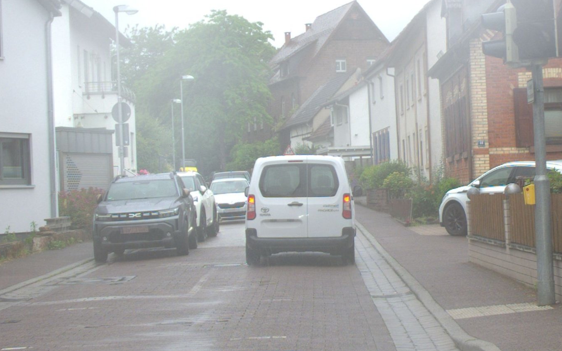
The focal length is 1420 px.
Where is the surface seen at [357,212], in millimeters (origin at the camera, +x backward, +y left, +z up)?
(-22307, -1204, -576)

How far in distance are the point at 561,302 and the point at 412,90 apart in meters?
52.4

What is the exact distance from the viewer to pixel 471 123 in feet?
133

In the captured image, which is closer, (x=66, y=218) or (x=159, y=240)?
(x=159, y=240)

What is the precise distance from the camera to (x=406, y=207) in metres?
42.1

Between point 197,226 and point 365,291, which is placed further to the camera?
point 197,226

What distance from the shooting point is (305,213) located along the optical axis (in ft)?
73.1

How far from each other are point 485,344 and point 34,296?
973 cm

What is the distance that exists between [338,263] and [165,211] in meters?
5.52

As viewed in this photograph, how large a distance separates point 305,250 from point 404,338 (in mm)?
10232

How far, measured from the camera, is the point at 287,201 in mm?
22343

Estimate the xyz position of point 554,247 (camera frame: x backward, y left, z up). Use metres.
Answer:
(-13.82, -2.67, -0.69)

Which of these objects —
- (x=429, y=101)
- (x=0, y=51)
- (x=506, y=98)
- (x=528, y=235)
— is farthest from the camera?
(x=429, y=101)

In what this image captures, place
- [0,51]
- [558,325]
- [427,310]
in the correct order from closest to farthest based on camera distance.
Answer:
1. [558,325]
2. [427,310]
3. [0,51]

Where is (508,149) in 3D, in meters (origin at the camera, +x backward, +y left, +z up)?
(-37.04, -5.95, 0.68)

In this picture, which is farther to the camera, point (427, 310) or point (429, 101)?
point (429, 101)

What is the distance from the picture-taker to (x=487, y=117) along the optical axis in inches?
1459

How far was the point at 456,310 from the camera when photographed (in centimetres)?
1473

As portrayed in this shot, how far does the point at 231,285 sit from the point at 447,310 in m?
5.43

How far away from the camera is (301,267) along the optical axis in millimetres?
22383

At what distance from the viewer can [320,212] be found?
22.3 meters

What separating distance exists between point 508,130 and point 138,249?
44.3 ft

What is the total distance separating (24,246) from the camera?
89.5ft
